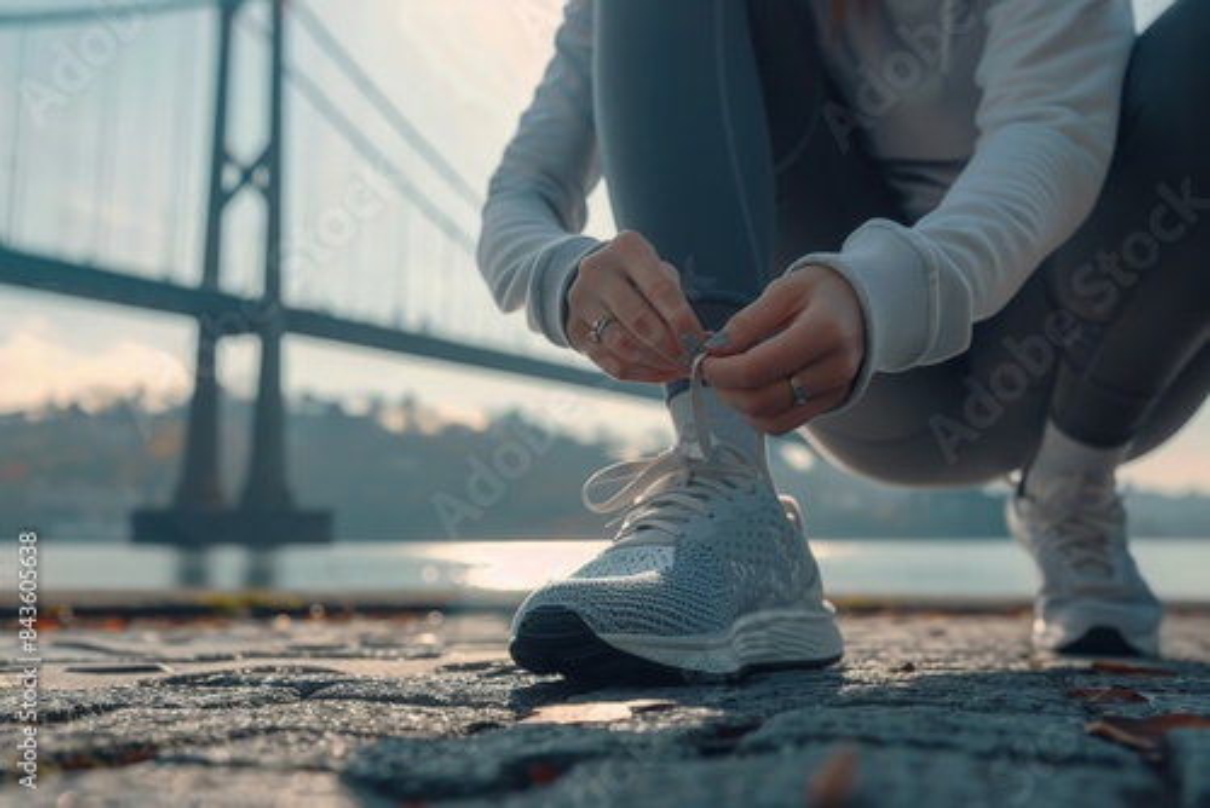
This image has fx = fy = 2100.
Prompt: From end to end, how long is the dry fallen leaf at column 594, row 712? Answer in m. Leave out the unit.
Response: 0.09

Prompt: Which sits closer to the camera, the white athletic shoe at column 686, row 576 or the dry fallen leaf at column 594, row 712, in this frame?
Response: dry fallen leaf

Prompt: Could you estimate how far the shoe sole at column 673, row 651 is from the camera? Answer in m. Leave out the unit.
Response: 1.44

